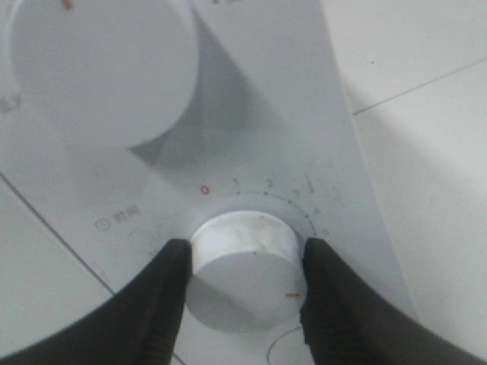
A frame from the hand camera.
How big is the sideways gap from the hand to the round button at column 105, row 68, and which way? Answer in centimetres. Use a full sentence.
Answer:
The left/right displacement of the round button at column 105, row 68 relative to the tool tip is 2.8 centimetres to the left.
